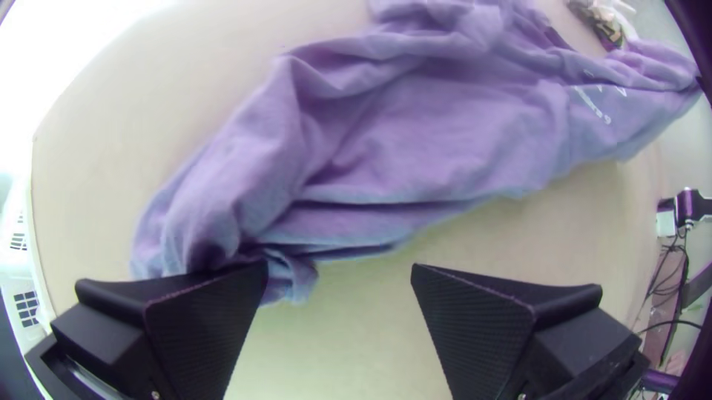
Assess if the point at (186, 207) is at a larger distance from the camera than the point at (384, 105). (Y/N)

N

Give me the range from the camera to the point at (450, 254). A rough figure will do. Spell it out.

sixteen centimetres

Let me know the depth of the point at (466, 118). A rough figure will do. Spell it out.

fourteen centimetres

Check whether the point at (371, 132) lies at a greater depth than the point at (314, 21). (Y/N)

N

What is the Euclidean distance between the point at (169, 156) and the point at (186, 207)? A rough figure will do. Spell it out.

eleven centimetres

